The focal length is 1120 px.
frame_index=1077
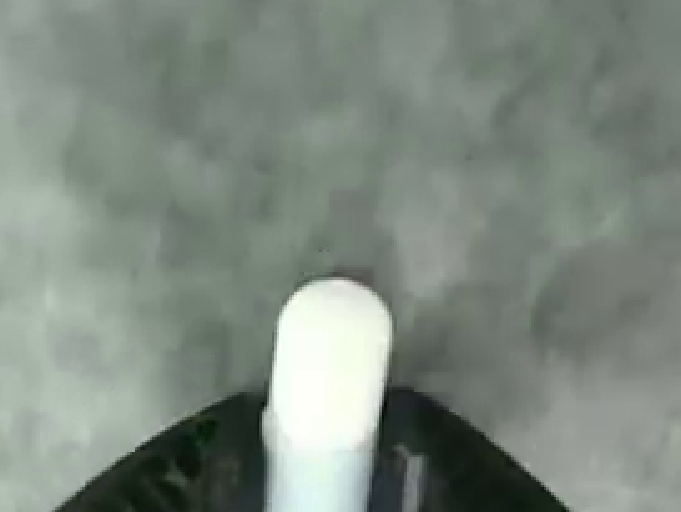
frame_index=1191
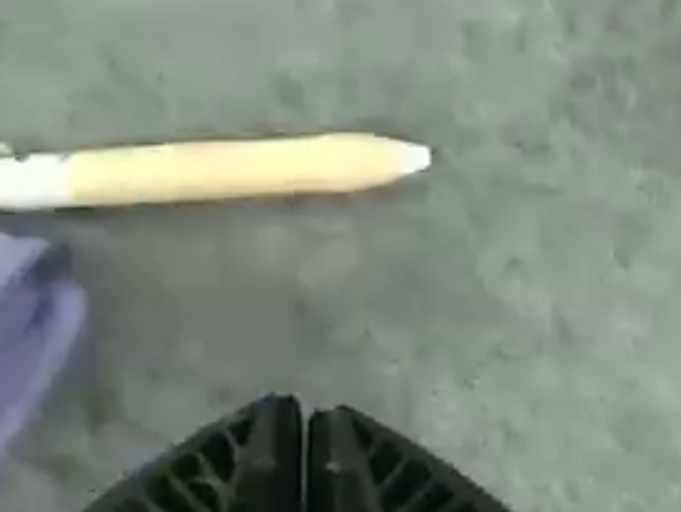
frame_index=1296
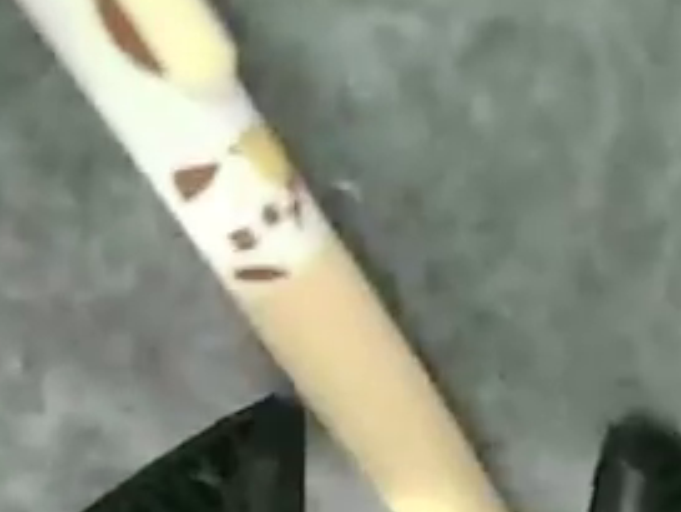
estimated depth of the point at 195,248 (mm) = 110
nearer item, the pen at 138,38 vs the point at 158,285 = pen at 138,38
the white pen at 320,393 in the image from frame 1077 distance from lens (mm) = 110
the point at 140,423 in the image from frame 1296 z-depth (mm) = 126
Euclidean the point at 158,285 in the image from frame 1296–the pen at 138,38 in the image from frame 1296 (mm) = 35
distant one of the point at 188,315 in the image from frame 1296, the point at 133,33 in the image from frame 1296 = point at 188,315 in the image from frame 1296
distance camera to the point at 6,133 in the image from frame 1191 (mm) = 238
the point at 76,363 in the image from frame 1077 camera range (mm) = 122
